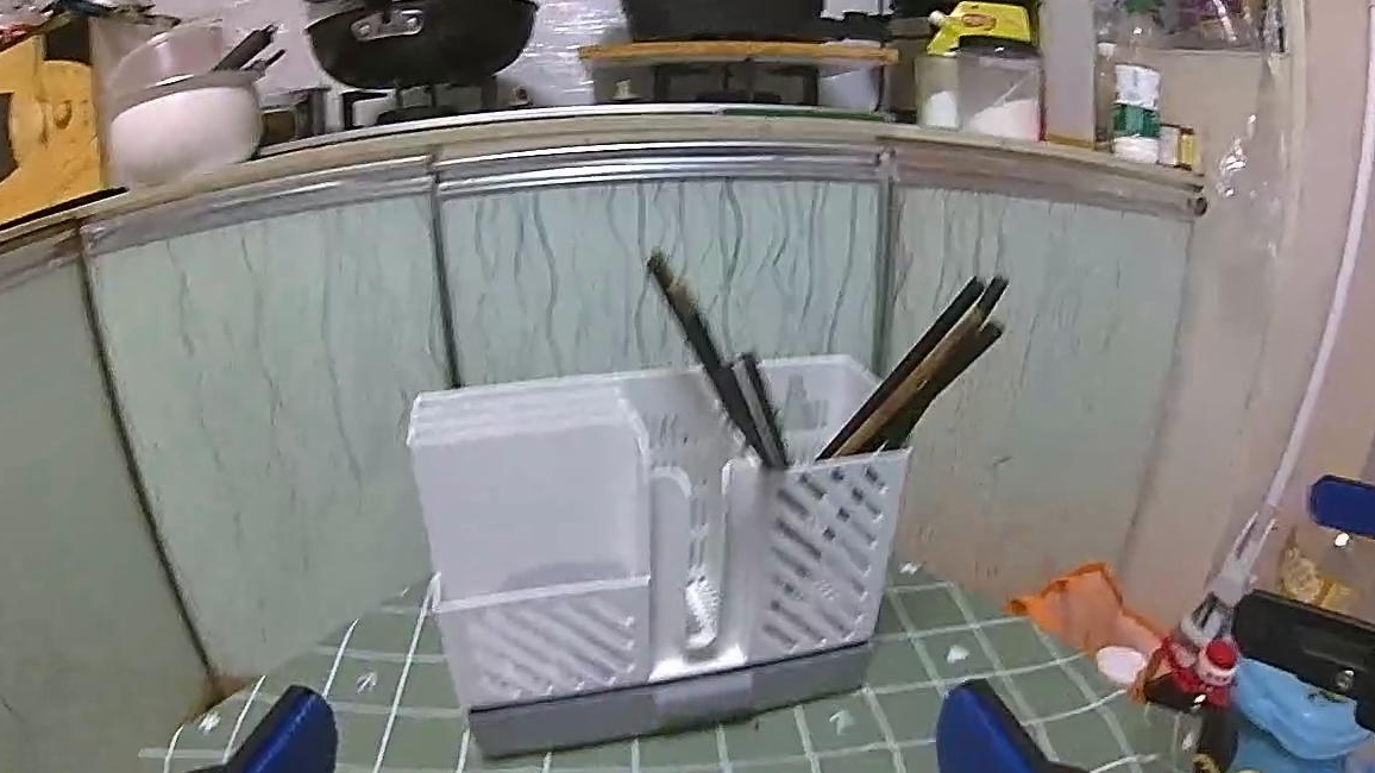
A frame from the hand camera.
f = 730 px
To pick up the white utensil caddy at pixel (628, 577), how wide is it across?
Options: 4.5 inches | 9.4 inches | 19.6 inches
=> 9.4 inches
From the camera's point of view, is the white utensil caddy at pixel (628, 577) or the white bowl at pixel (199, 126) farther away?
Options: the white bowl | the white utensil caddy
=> the white bowl
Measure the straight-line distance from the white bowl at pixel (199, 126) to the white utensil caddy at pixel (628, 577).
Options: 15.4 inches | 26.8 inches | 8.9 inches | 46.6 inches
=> 26.8 inches
